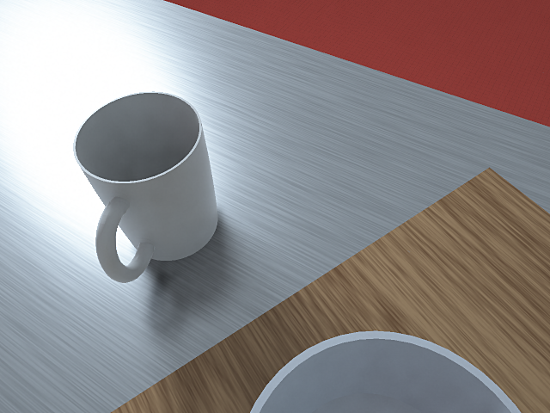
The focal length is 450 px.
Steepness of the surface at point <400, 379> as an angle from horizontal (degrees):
70
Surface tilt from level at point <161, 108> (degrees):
89
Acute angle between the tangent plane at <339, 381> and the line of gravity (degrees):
22
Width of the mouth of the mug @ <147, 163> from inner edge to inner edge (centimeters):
6.9
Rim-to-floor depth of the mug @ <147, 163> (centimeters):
7.9
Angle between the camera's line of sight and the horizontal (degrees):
54
